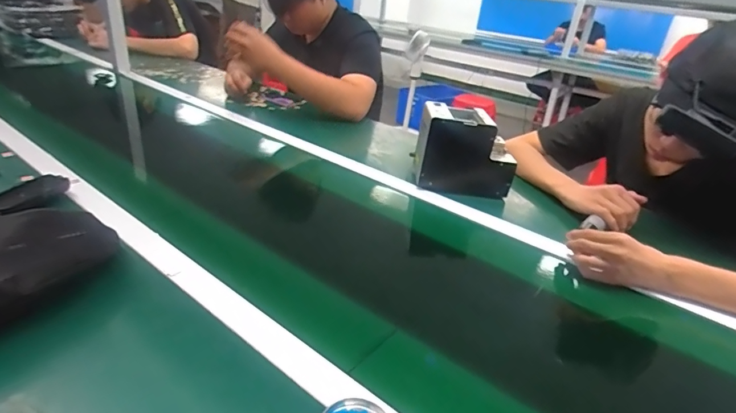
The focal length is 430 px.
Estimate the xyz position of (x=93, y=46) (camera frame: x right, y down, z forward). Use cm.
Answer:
(-103.8, -60.7, 162.7)

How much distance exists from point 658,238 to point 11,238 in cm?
108.3

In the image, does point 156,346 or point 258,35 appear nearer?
point 156,346

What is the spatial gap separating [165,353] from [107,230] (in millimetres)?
196

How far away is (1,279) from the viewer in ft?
1.383

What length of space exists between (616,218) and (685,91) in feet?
0.726

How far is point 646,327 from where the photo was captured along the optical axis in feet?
2.080

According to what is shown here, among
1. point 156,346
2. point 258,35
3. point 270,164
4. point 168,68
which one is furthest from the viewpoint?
point 168,68

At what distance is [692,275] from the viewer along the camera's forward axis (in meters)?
0.595

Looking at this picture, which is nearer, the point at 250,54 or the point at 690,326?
the point at 690,326

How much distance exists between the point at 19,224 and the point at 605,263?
74.8cm

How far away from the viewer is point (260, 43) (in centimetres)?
105.6

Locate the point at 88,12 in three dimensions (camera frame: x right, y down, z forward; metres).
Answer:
(-1.149, -0.798, 1.764)

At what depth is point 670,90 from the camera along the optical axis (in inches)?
26.07

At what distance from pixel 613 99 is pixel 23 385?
1105 mm

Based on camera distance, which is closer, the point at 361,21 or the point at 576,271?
the point at 576,271

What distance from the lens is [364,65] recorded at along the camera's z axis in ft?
4.275

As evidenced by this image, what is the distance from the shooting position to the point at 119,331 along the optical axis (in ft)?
1.463

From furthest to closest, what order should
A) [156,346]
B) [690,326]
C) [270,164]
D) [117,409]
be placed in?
[270,164] → [690,326] → [156,346] → [117,409]

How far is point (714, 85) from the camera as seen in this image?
61.4 centimetres

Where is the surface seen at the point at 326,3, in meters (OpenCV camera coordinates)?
(-0.122, -0.599, 1.265)

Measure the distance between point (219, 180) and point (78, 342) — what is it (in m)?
1.392

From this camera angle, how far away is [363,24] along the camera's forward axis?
1.304 m
